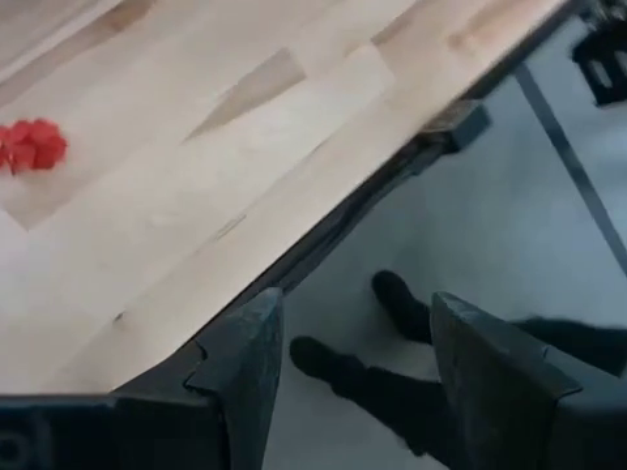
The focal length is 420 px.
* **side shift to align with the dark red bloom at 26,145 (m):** left: 0.222
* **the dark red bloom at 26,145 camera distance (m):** 0.297
